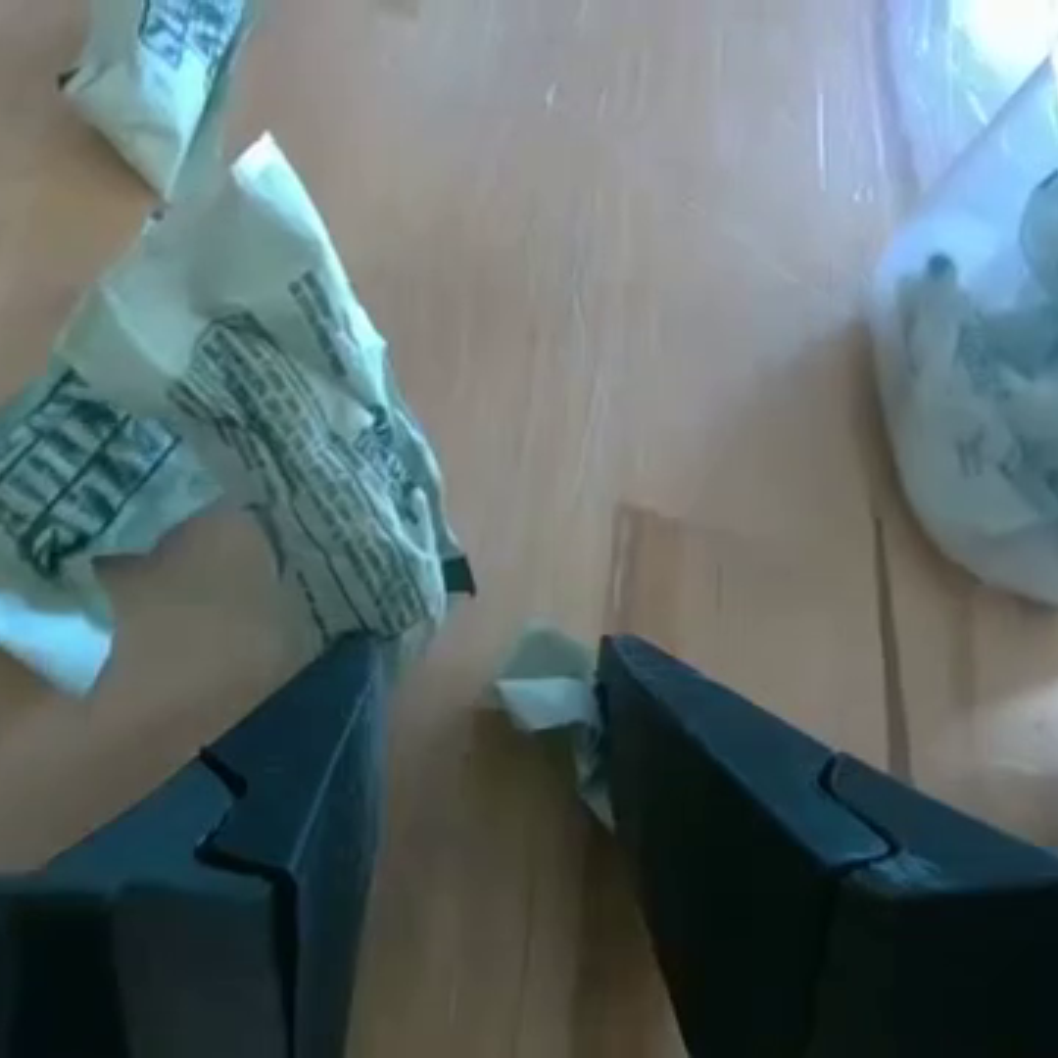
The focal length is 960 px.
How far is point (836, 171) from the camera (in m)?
0.180
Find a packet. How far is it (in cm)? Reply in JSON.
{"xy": [218, 336], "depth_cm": 9.1}
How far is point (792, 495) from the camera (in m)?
0.143
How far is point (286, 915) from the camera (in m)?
0.058
